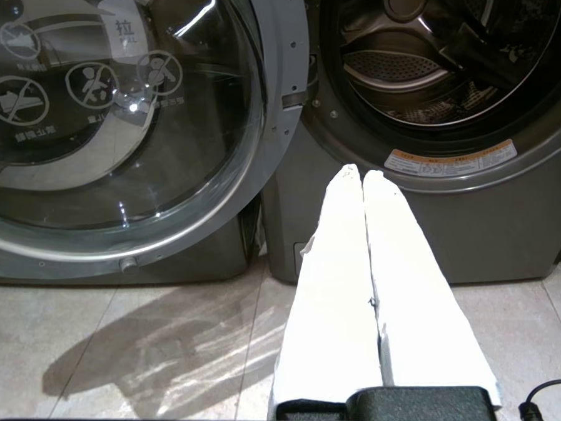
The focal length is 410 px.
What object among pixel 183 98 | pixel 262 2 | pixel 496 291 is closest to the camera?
pixel 262 2

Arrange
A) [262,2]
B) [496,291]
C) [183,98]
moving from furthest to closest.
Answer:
[496,291], [183,98], [262,2]

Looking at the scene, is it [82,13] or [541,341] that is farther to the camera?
[541,341]

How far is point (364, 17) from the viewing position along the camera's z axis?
1.041m

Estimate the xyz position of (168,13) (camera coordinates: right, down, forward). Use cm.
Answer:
(-15.5, -27.5, 58.6)

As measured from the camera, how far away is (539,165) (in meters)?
0.682

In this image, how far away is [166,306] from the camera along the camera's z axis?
3.073ft

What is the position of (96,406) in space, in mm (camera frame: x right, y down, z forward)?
(-333, 358, 774)

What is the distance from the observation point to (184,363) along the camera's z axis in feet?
2.707

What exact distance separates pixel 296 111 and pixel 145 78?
0.241 metres

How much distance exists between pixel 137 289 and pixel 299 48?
0.695 metres

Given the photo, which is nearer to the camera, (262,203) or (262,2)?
(262,2)

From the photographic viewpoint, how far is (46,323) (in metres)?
0.938

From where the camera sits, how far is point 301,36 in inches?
20.98

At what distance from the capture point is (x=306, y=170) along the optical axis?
728mm

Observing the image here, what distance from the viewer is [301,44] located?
0.539 m

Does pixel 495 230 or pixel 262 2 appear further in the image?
pixel 495 230

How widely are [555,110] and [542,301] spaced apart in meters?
0.448

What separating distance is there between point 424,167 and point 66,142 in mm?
626

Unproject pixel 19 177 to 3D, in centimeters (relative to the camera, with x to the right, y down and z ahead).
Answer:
(-46.2, -5.9, 77.2)

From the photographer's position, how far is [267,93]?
1.806ft

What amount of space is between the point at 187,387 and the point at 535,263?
2.536 ft

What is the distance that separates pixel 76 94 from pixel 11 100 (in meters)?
0.101
